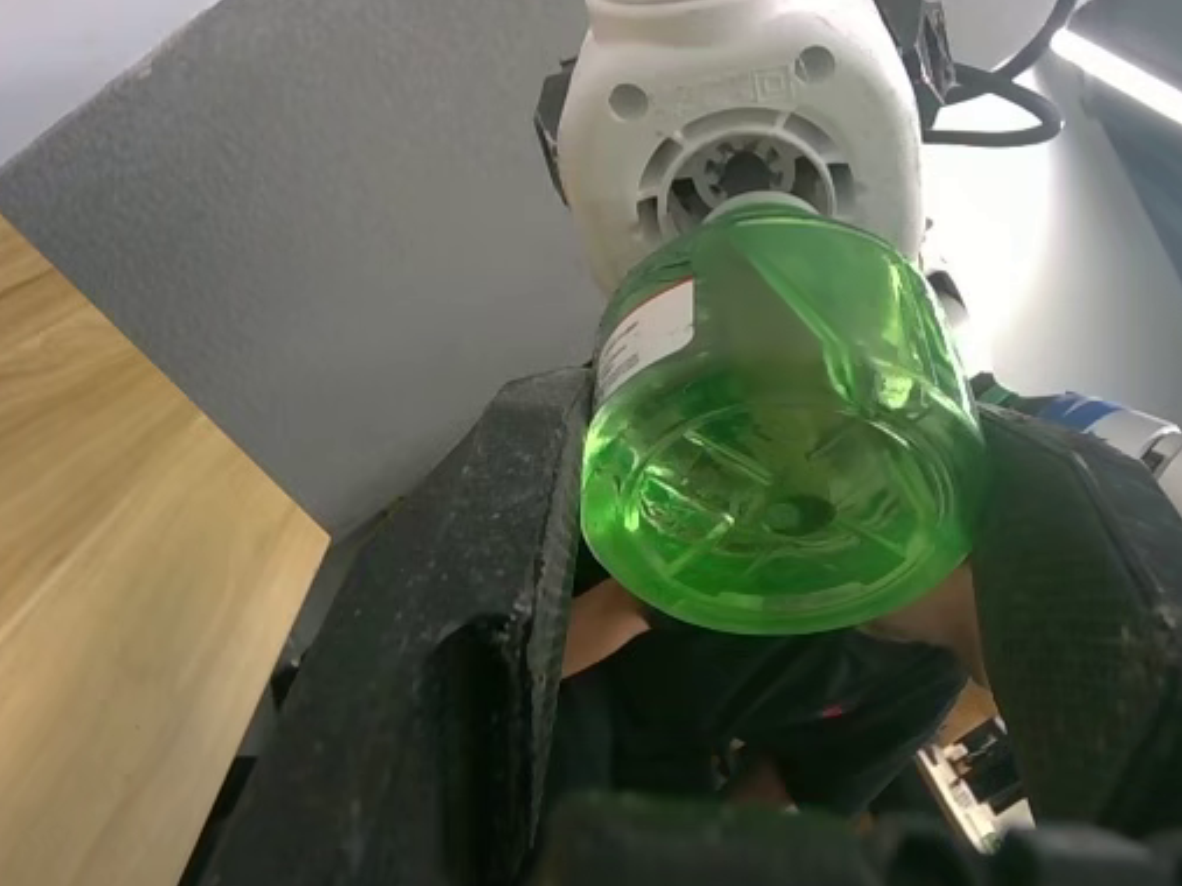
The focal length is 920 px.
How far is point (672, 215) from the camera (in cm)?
13.2
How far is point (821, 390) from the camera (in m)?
0.08
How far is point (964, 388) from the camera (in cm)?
9.2
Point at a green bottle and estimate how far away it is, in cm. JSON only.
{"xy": [786, 467], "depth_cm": 9.0}
